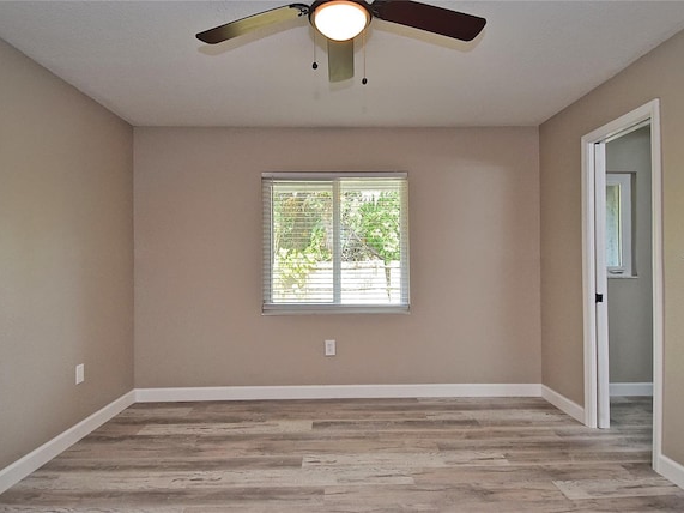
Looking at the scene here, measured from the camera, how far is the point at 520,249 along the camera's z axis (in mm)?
4018

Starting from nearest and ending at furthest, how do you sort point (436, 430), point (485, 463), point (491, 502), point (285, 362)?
point (491, 502) → point (485, 463) → point (436, 430) → point (285, 362)

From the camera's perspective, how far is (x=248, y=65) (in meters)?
2.76

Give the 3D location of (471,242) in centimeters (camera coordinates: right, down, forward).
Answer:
(111, -12, 400)

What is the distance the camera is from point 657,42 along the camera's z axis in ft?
8.23

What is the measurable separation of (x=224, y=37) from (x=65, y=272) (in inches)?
77.0

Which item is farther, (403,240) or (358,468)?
(403,240)

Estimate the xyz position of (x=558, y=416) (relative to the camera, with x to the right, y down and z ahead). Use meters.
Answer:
(1.61, 1.19, 3.47)

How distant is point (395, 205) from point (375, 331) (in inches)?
42.9

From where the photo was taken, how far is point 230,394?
3920 millimetres

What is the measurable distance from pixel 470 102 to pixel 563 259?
55.4 inches

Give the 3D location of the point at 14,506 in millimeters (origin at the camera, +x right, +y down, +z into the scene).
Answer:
(-1597, 1220, 2267)

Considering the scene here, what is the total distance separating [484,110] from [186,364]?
3.18 m

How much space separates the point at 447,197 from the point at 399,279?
2.69ft

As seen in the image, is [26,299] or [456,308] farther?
[456,308]

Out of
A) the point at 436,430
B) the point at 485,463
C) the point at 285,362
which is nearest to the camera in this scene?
the point at 485,463

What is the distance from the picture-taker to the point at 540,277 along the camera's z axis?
4.01m

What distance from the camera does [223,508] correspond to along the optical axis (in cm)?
222

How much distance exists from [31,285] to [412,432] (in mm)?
2523

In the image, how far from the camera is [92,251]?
130 inches

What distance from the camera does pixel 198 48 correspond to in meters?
2.55

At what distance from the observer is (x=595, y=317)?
323 cm

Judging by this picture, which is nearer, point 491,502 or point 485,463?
point 491,502
